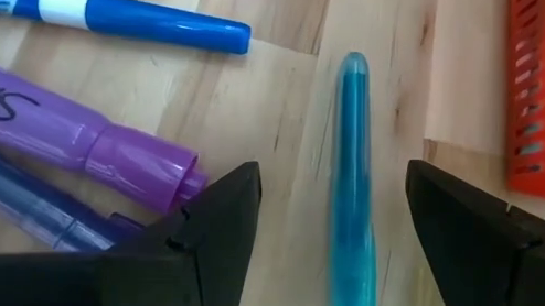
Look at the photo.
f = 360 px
Q: If the teal marker near (354, 179) is dragged toward the blue marker near (110, 12), which side of the teal marker near (354, 179) trails, right or left?
A: right
Q: If a cursor that belongs on the teal marker near (354, 179) sat on the blue marker near (110, 12) instead, which way would it be off, left or right?
A: left
